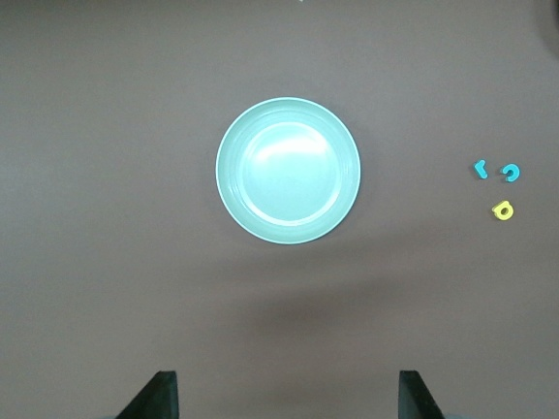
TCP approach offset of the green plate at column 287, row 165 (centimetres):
37.6
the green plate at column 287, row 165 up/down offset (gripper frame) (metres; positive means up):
0.130
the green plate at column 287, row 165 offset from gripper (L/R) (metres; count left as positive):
0.027
